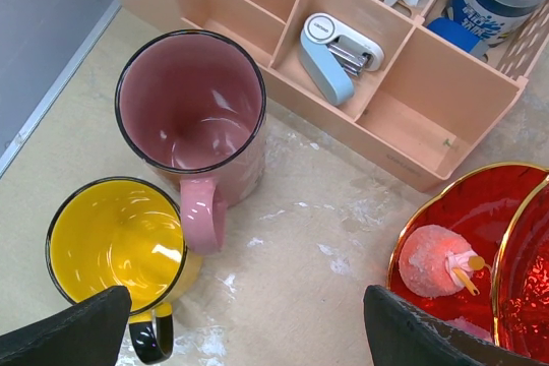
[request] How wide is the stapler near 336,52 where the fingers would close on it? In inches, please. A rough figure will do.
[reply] 2
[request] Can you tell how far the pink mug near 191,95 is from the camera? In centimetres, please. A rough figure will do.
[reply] 29
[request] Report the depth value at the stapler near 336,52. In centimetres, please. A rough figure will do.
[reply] 31
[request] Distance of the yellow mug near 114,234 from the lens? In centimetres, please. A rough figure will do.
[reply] 32
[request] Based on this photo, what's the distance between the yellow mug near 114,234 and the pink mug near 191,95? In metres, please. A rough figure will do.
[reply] 0.13
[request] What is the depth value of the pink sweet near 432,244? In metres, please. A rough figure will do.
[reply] 0.29
